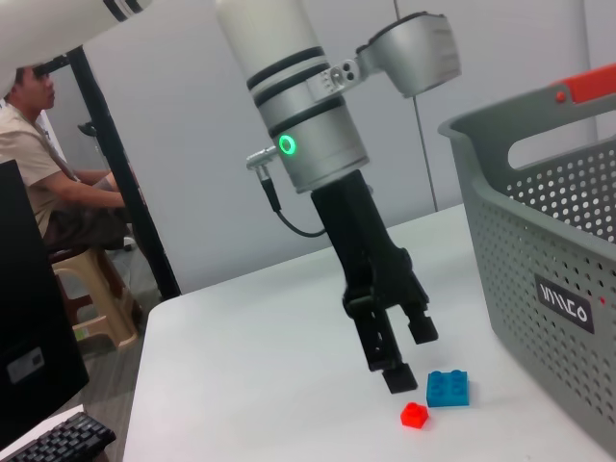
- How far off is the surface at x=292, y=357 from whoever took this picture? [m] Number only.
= 0.579
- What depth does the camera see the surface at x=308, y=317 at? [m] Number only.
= 0.645
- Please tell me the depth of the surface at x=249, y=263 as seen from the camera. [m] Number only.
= 0.844
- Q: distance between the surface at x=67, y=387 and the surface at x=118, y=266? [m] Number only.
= 2.593
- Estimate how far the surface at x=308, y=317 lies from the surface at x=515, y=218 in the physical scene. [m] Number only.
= 0.325
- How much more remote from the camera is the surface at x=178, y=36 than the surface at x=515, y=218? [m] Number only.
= 0.359
